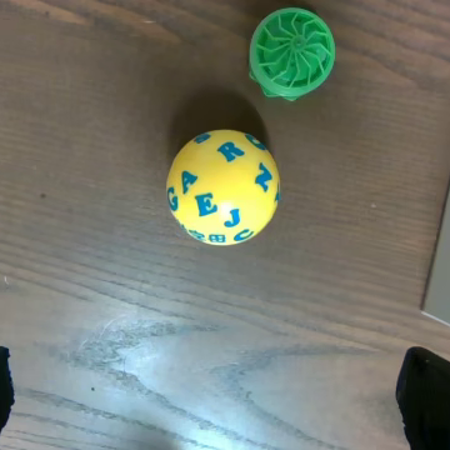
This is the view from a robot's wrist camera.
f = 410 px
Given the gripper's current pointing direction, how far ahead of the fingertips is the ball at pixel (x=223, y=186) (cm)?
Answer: That'd be 12.5 cm.
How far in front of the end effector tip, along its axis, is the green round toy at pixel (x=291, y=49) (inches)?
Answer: 7.6 in along the approach axis.
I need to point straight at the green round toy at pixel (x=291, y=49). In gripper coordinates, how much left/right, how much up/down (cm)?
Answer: In gripper coordinates, pointing the fingers straight at the green round toy at pixel (x=291, y=49) calls for a shift of 5.6 cm right and 6.0 cm up.
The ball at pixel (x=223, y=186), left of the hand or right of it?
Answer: From what I can see, right.
